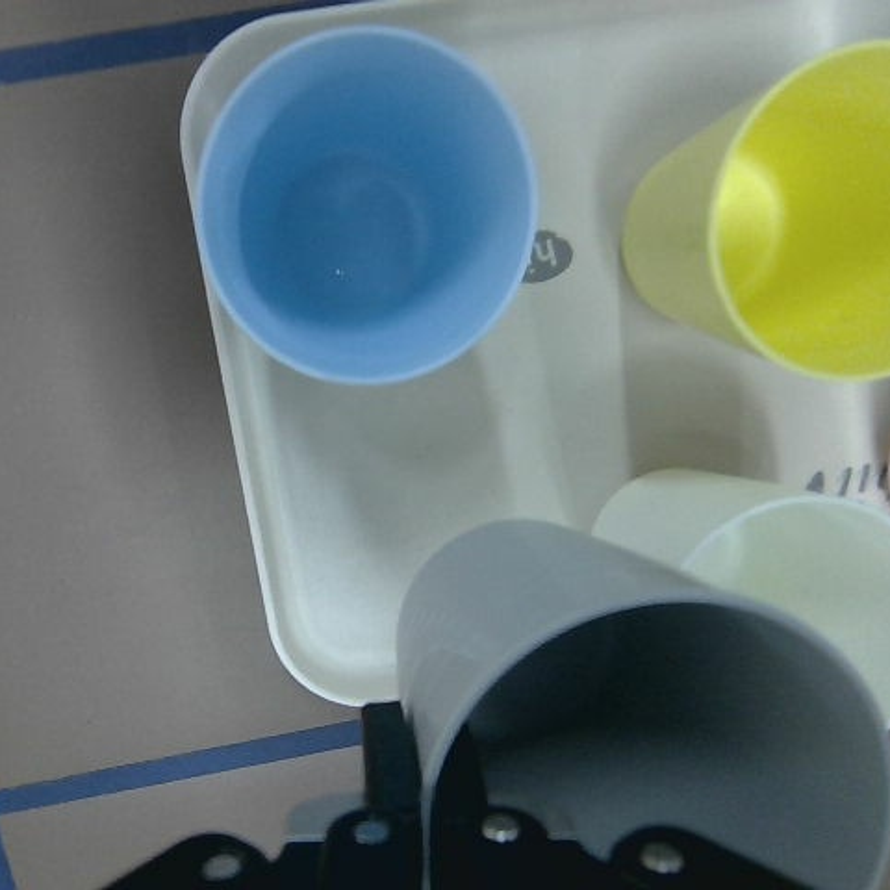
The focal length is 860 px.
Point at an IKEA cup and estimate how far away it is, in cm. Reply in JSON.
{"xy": [655, 712], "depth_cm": 19.8}
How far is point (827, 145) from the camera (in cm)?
26.4
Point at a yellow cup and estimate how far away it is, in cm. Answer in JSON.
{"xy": [803, 212], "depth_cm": 28.6}
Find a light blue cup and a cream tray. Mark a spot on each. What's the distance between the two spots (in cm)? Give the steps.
Light blue cup: pixel (368, 206), depth ~ 28.5 cm
Cream tray: pixel (358, 521), depth ~ 31.1 cm
Offset across the image ~ 10.7 cm
Depth offset = 31.1 - 28.5 = 2.6 cm
Straight-line distance = sqrt(offset across the image**2 + depth offset**2) = sqrt(10.7**2 + 2.6**2) = 11.0 cm
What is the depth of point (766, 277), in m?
0.29
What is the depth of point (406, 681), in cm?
17.3
